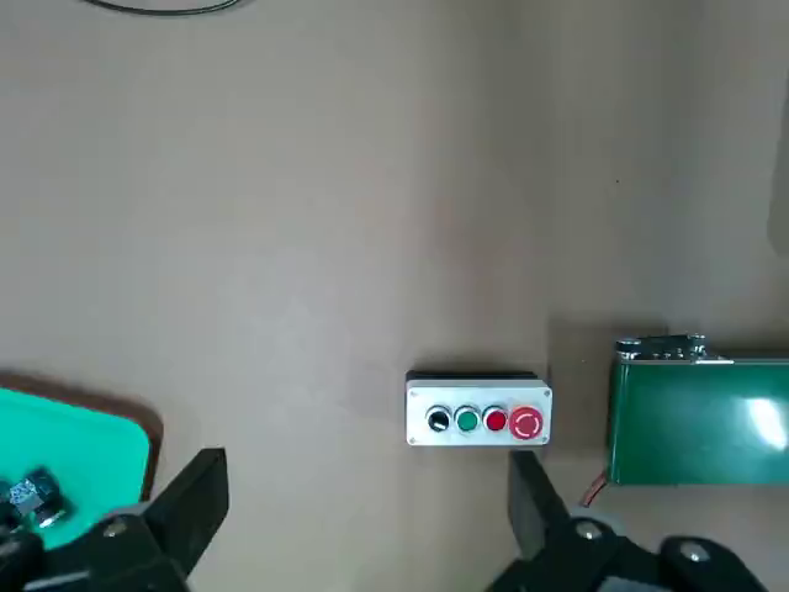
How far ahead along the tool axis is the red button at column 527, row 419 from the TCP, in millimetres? The red button at column 527, row 419 is 379 mm ahead.
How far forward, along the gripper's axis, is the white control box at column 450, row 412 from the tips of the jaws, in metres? 0.389 m.
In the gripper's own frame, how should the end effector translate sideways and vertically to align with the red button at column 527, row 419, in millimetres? Move 151 mm right and 132 mm down.
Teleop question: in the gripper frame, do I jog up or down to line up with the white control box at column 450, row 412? Shift down.
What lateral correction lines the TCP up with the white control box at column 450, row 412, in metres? From here, 0.064 m right.
